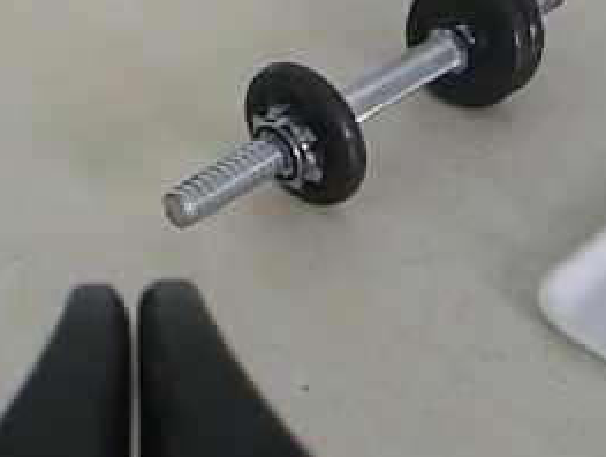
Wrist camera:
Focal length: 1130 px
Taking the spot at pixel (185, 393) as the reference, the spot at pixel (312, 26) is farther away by 80.5 cm.
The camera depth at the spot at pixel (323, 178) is 67.1 cm.
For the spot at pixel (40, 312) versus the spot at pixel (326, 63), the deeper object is the spot at pixel (326, 63).
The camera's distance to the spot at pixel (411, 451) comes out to 58.1 cm.
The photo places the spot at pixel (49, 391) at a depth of 9.3 cm.
